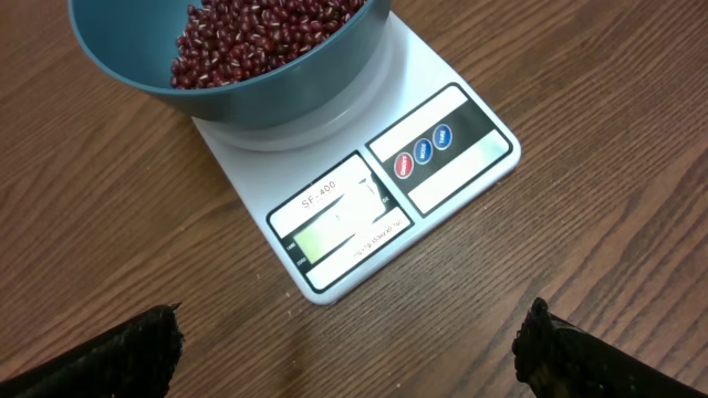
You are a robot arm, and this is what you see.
Q1. Checking: how far is the spot at pixel 291,104 from my camera right now?
A1. approx. 172 mm

Q2. Which is nearer to the camera, would you say: the spot at pixel 398,345 or the spot at pixel 76,243?
A2. the spot at pixel 398,345

Q3. Can you tell me whether the spot at pixel 591,310 or the spot at pixel 154,241 is closer to the camera?
A3. the spot at pixel 591,310

Q4. am i right that the spot at pixel 61,363 is further from camera than the spot at pixel 200,188
A4. nope

Q5. Work out how far the spot at pixel 291,104 is from the spot at pixel 61,363.
A5. approx. 134 mm

Q6. What's the straight distance from the spot at pixel 200,188 over to the spot at pixel 154,241?
A6. approx. 46 mm

